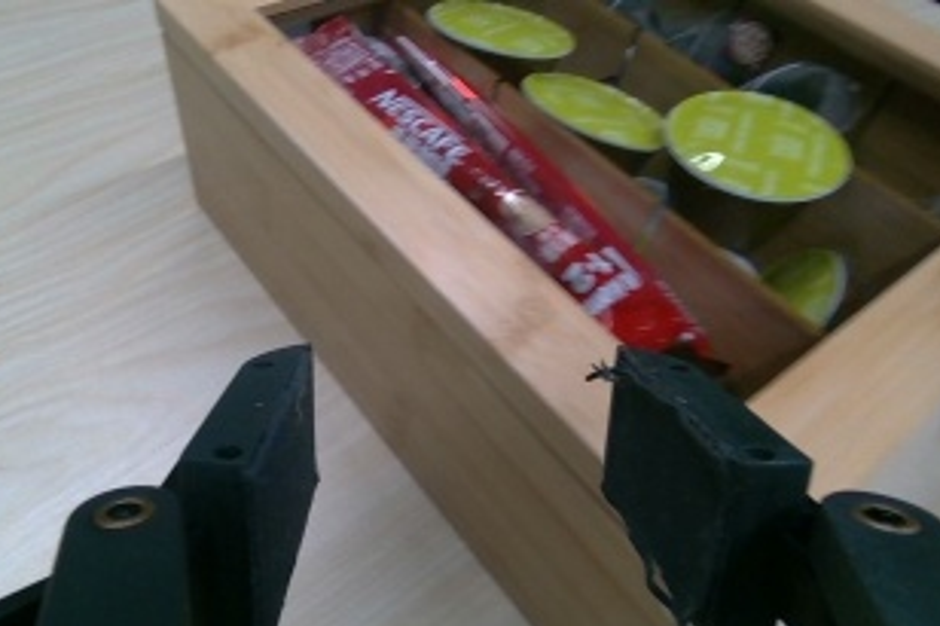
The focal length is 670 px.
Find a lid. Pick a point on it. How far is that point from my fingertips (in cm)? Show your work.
Where the fingertips would meet: at (465, 410), depth ≈ 11.4 cm
Lid: at (749, 141), depth ≈ 19.7 cm
Ahead = object depth - fingertip depth = 19.7 - 11.4 = 8.3 cm
Right of the fingertips ≈ 9.2 cm
Down from the fingertips ≈ -7.5 cm
Total distance = √(ahead² + right² + down²) = √(8.3² + 9.2² + (-7.5)²) = 14.5 cm
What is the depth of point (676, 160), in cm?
19.6
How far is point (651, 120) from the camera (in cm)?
22.0
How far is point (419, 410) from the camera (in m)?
0.185
